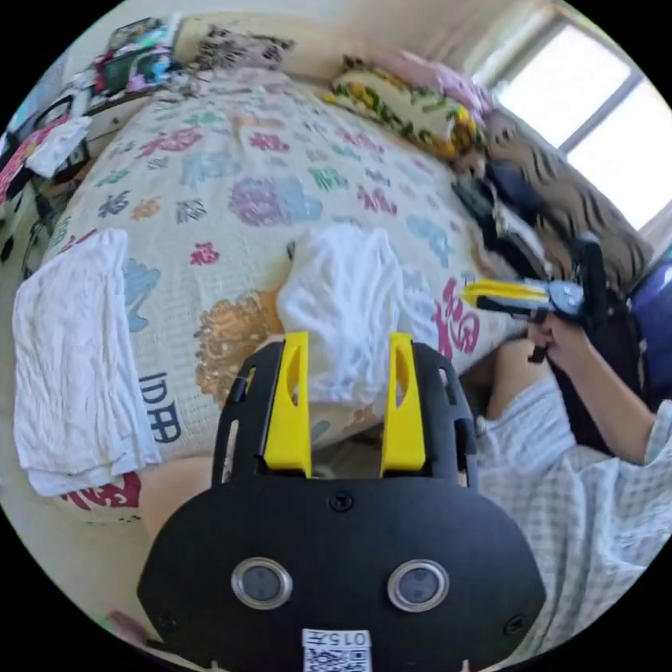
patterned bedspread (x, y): (225, 179)
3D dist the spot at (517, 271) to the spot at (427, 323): 56 centimetres
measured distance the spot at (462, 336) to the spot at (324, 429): 38 centimetres
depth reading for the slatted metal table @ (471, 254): Not in view
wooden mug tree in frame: No
